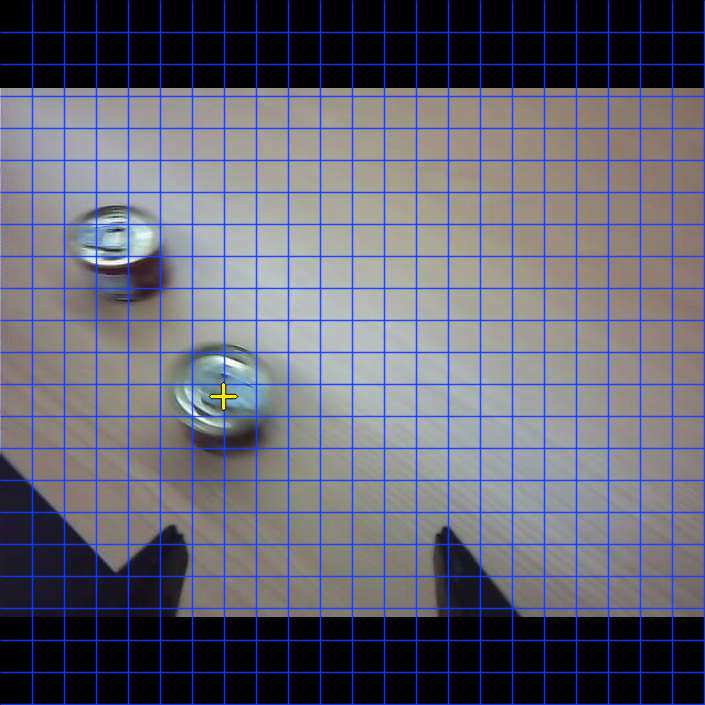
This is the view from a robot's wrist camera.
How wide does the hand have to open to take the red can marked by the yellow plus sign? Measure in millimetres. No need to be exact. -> 52 mm
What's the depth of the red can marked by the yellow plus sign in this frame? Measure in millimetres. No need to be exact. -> 264 mm
